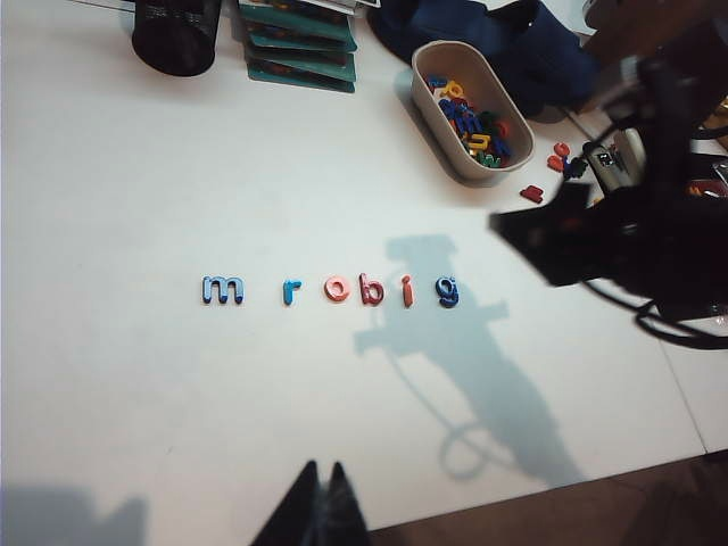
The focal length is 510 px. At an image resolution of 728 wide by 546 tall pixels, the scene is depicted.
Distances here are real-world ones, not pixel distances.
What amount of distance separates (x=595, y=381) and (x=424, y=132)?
35.9 cm

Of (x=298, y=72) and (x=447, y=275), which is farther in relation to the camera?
(x=298, y=72)

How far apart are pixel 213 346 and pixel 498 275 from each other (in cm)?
32.6

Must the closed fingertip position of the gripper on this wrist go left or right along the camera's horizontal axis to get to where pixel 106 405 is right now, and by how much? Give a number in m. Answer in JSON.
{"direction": "left", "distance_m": 0.189}

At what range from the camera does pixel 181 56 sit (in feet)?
1.776

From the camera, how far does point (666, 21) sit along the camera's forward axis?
661mm

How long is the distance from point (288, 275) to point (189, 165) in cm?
14.6

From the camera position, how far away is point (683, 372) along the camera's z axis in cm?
63.4

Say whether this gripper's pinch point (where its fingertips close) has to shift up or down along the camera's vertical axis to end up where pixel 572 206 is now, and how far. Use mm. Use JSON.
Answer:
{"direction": "up", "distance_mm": 77}

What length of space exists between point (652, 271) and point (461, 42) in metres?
0.479

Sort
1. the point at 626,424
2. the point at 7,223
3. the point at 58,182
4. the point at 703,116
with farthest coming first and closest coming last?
the point at 703,116, the point at 626,424, the point at 58,182, the point at 7,223

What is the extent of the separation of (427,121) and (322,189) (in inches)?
7.25

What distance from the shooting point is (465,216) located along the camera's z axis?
617 mm

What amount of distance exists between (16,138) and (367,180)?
333 mm

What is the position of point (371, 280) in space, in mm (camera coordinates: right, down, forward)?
(-2, 6, 525)

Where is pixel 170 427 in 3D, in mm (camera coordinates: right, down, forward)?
(-155, 116, 395)

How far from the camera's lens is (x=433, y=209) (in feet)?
1.975

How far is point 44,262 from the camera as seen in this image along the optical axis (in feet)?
1.362

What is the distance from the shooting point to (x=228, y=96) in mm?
561

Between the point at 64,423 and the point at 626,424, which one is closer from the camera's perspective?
the point at 64,423

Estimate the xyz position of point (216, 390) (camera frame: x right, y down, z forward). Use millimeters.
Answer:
(-127, 94, 420)

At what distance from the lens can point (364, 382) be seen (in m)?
0.471

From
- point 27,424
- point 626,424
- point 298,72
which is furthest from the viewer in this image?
point 298,72

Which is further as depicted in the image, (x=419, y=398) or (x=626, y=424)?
(x=626, y=424)

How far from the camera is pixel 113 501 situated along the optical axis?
36.1cm

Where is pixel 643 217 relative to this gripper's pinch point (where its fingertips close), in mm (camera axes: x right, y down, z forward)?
(159, -69, 193)

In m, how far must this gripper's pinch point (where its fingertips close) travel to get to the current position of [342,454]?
0.358
